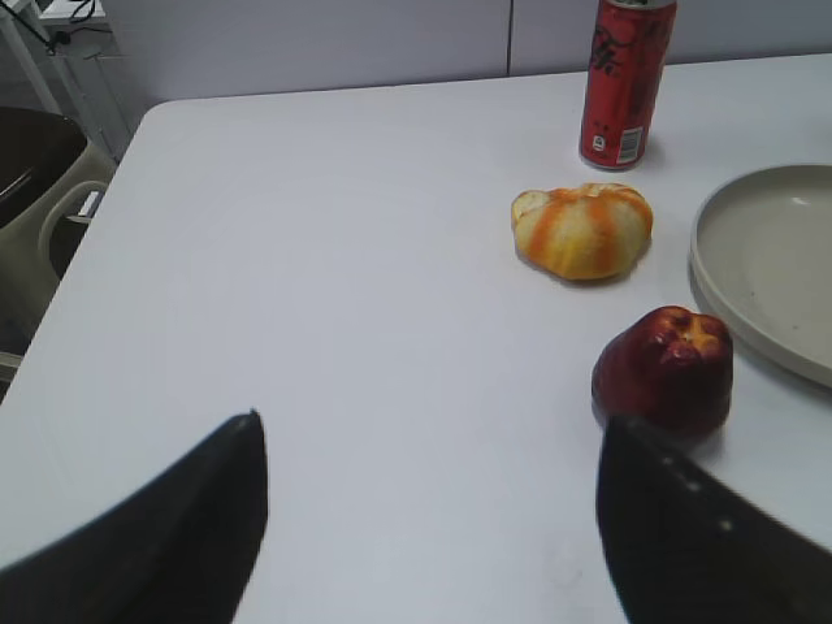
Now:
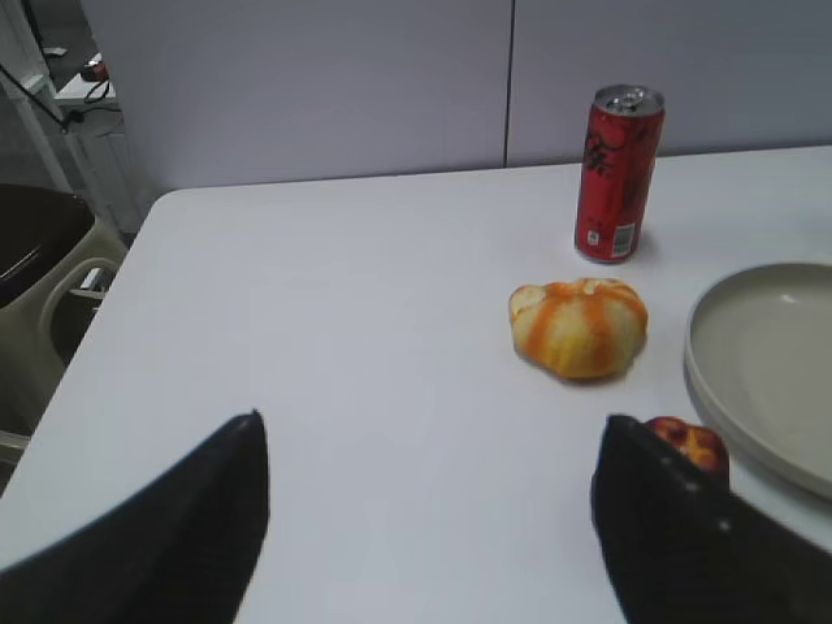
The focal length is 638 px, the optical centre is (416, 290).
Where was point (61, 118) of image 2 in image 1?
[48, 39]
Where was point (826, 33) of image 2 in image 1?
out of view
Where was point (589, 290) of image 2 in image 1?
[594, 194]
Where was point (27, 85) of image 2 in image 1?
[11, 3]
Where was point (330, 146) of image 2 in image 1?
[327, 53]
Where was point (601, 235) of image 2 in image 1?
[607, 140]
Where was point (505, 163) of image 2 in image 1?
[508, 72]
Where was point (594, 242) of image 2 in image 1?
[600, 147]
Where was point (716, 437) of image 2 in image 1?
[721, 324]
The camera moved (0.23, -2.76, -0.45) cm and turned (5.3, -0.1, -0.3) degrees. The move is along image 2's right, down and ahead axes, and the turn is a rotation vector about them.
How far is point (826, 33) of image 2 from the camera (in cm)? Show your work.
In image 1: out of view, so can't triangulate
Depth by eye ≈ 63.0 cm
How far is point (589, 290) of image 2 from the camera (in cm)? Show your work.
In image 1: (594, 194)
Lens distortion: small
Corrected for the turn = (594, 194) rotated by (-5.3, 0.1, 0.3) degrees = (594, 255)
Parallax in y = 255 - 290 = -35 px
Pixels from centre = 255 - 290 = -35 px
Depth = (focal length * move down - pixels from centre * move ahead) / parallax = (638 * (-2.76) - (-35) * (-0.45)) / (-35) = (-1760.88 - 15.75) / (-35) = -1776.63 / (-35) = 50.8 cm
